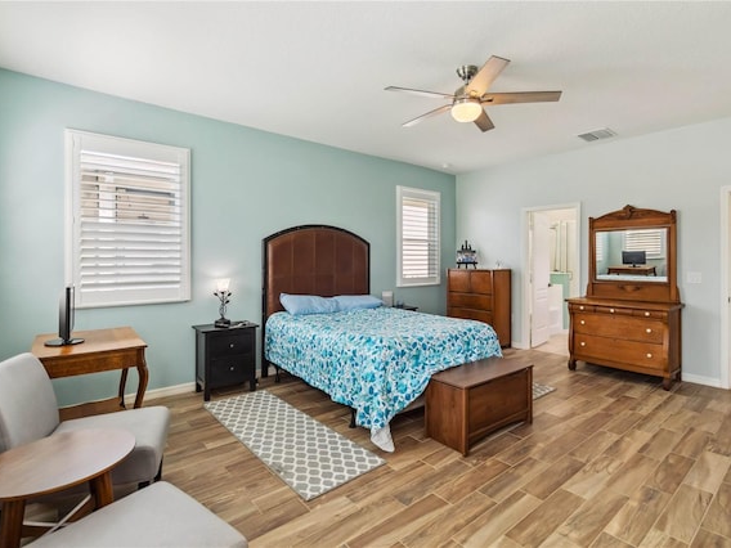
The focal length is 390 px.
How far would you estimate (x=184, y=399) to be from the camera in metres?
4.02

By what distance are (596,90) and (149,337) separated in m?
4.87

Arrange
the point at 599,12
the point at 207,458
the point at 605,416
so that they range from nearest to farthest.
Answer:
the point at 599,12, the point at 207,458, the point at 605,416

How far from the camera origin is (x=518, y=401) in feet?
10.7

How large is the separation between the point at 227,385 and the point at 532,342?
15.0 feet

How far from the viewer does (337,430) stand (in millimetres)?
3282

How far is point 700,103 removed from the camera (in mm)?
3713

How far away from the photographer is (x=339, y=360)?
338 cm

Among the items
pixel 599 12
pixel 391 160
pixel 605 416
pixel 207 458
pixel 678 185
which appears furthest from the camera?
pixel 391 160

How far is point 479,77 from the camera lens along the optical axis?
271 cm

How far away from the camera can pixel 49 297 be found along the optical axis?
3568mm

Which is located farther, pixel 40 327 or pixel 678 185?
pixel 678 185

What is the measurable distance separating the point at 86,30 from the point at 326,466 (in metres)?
3.39

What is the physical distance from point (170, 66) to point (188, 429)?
9.69 feet

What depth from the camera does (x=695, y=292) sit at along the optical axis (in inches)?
173

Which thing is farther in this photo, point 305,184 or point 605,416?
point 305,184

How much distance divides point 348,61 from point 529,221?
4088 millimetres

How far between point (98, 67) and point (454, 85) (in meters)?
2.94

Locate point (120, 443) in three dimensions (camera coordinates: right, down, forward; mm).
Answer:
(-1082, 749, 1787)

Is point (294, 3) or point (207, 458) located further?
point (207, 458)

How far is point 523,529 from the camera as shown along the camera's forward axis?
6.69 feet

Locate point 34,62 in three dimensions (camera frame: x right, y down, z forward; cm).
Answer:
(-261, -167, 321)

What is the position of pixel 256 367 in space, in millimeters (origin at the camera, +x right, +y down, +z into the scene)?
(-1266, 1092, 4653)
